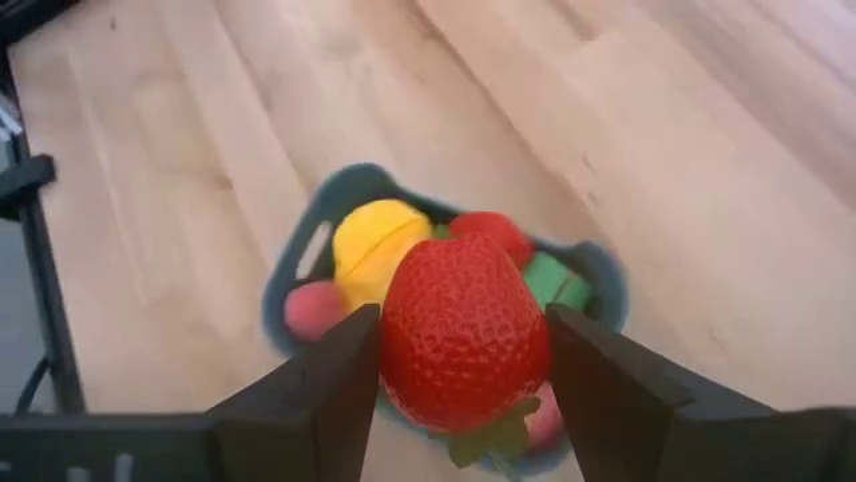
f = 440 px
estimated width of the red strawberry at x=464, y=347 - 0.039 metres
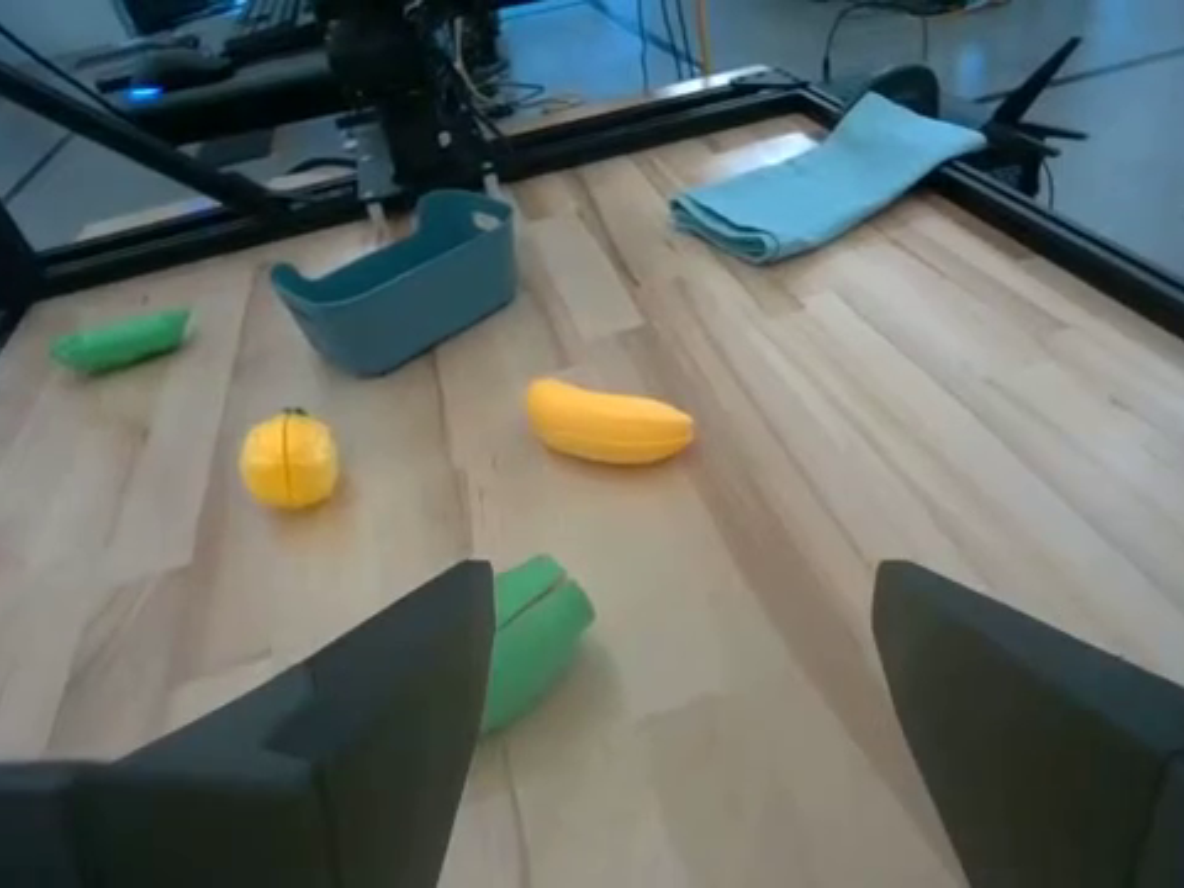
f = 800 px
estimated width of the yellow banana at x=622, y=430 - 0.032 metres
